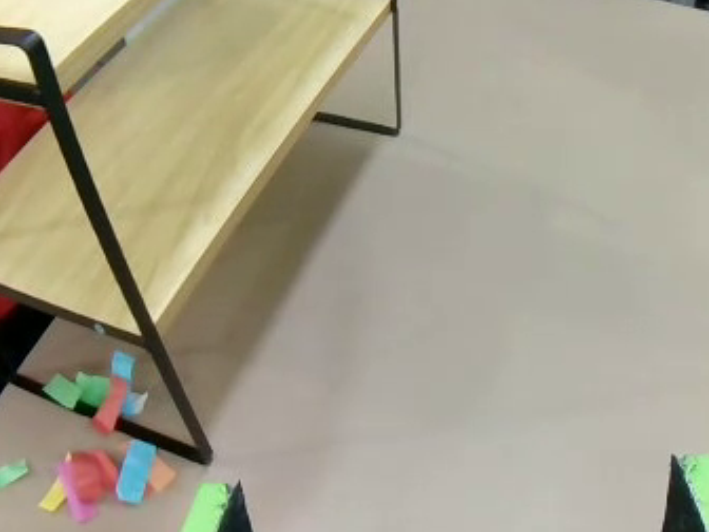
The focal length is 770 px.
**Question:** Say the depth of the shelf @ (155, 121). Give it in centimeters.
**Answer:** 56.6

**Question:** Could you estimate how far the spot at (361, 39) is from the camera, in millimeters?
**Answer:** 622

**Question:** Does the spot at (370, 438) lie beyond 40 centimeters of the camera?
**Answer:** Yep.

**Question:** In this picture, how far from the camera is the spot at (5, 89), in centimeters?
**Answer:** 30.8

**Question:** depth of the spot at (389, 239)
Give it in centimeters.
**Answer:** 68.9

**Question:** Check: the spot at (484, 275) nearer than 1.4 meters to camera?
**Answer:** Yep.

